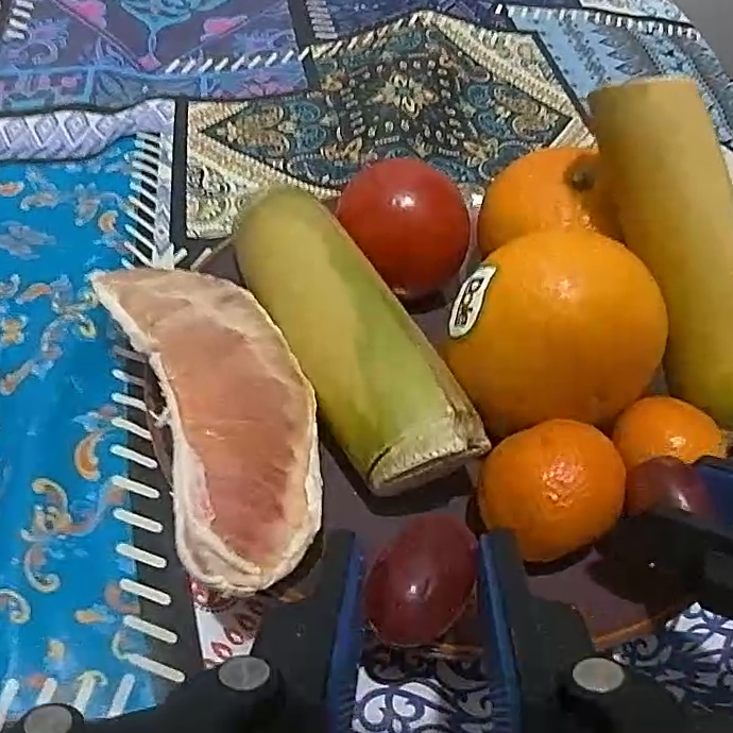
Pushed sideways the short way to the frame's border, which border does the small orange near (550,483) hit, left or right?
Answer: right
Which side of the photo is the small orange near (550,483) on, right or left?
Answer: right
